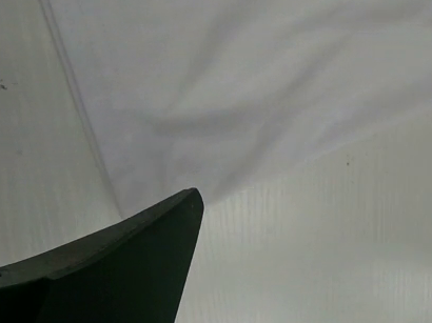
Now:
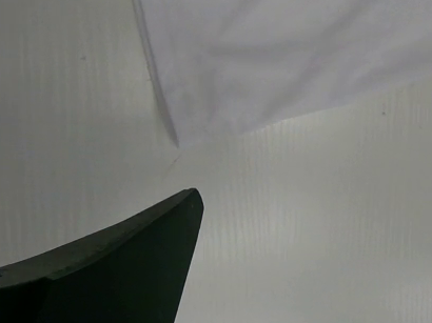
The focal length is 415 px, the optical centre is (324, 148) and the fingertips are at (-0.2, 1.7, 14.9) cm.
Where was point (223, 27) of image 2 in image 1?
[172, 101]
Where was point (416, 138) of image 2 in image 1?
[383, 184]
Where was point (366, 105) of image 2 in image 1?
[328, 162]
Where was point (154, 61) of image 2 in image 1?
[98, 147]
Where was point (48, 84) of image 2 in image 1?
out of view
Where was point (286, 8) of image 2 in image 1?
[239, 73]
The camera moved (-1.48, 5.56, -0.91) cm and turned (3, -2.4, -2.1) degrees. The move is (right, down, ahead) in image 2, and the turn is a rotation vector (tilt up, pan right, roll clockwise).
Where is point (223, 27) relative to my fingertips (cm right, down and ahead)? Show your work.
Same point in image 1: (172, 101)
Lens distortion: small
With the camera's turn undone = (172, 101) rotated by (-3, 2.4, 2.1) degrees = (193, 118)
Disparity in y = 118 - 27 = 91 px
Pixels from centre = 118 - 148 = -30 px
Depth = (focal length * move down - pixels from centre * move ahead) / disparity = (415 * 5.56 - (-30) * (-0.91)) / 91 = (2307.4 - 27.3) / 91 = 2280.1 / 91 = 25.1 cm
Right of the camera = (x - centre x) * depth / focal length = (223 - 324) * 25.1 / 415 = -6.1 cm
Down from the camera = (y - centre y) * depth / focal length = (27 - 148) * 25.1 / 415 = -7.3 cm
Offset = (right, down, depth) - fingertips = (-6.1, -7.3, 25.1) - (-0.2, 1.7, 14.9) = (-5.9, -9.0, 10.2) cm
Would the fingertips close on that exact spot? no
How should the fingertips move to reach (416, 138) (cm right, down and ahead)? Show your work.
Same point in image 1: (383, 184)
Lens distortion: small
With the camera's turn undone = (383, 184) rotated by (-3, 2.4, 2.1) degrees = (399, 209)
Disparity in y = 209 - 138 = 71 px
Pixels from centre = 209 - 148 = 61 px
Depth = (focal length * move down - pixels from centre * move ahead) / disparity = (415 * 5.56 - 61 * (-0.91)) / 71 = (2307.4 - (-55.51)) / 71 = 2362.91 / 71 = 33.3 cm
Right of the camera = (x - centre x) * depth / focal length = (416 - 324) * 33.3 / 415 = 7.4 cm
Down from the camera = (y - centre y) * depth / focal length = (138 - 148) * 33.3 / 415 = -0.8 cm
Offset = (right, down, depth) - fingertips = (7.4, -0.8, 33.3) - (-0.2, 1.7, 14.9) = (7.6, -2.5, 18.4) cm
Would the fingertips close on that exact spot? no
